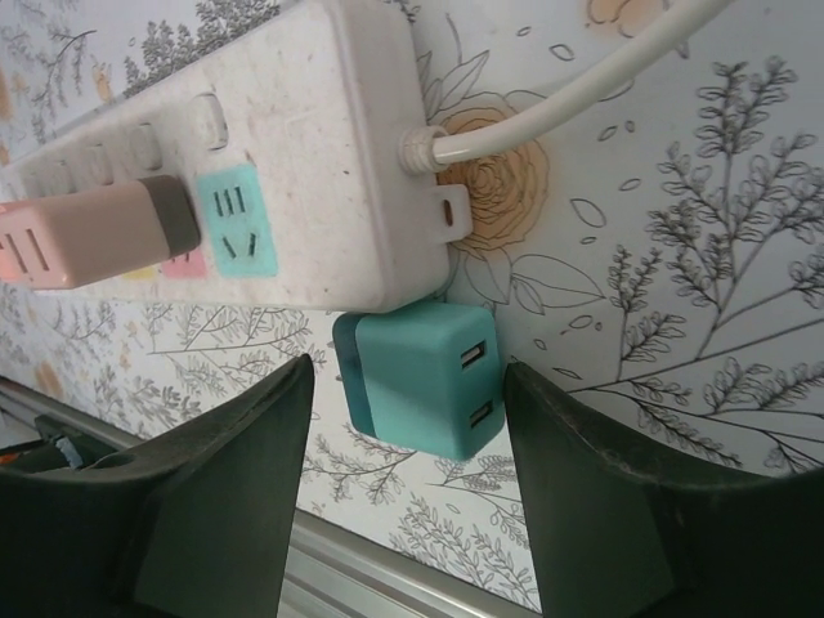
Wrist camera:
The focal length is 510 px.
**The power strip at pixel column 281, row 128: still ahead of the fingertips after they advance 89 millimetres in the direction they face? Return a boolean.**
false

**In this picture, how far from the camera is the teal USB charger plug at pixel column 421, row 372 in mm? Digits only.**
135

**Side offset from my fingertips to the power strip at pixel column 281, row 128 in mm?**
left by 34

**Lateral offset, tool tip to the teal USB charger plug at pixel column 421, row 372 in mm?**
right by 4

